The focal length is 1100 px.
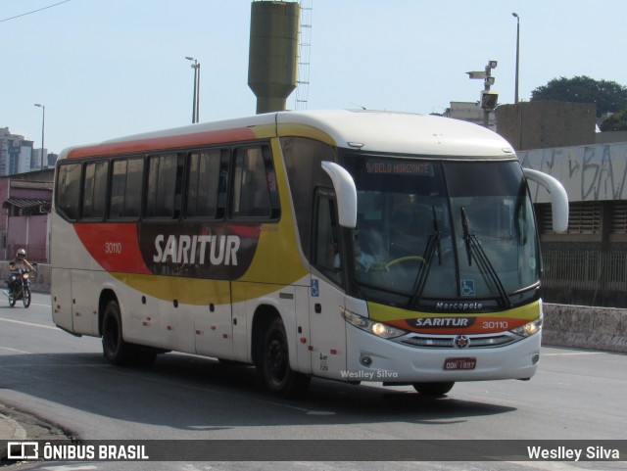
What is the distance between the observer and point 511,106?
1761 inches

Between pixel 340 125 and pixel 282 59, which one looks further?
pixel 282 59

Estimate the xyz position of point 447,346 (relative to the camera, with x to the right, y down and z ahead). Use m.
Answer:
(1.38, 1.15, 11.38)

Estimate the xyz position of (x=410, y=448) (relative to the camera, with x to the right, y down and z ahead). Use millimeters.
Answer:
(841, 1844, 9484)

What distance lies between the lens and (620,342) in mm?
21156

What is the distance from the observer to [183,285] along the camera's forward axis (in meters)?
15.0

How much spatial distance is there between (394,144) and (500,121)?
34128 millimetres

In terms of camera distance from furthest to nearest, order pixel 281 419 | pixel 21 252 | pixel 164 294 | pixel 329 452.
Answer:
pixel 21 252
pixel 164 294
pixel 281 419
pixel 329 452

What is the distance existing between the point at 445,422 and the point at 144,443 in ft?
10.3

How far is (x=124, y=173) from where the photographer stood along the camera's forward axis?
55.1 feet

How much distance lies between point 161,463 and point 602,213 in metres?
27.0

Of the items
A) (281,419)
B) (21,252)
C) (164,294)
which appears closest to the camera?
(281,419)

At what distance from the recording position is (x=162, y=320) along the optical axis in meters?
15.5

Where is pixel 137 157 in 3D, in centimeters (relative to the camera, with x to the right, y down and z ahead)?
(-264, -117, 1647)

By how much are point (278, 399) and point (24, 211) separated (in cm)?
5817

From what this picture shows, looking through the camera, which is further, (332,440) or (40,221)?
(40,221)

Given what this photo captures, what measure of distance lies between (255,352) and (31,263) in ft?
109

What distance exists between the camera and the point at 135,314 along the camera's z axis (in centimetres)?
1625

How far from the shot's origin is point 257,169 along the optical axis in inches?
524

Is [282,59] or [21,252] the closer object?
[21,252]

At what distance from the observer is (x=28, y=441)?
9.88 m

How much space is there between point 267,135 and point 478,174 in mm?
2640

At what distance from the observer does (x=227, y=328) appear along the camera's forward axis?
544 inches
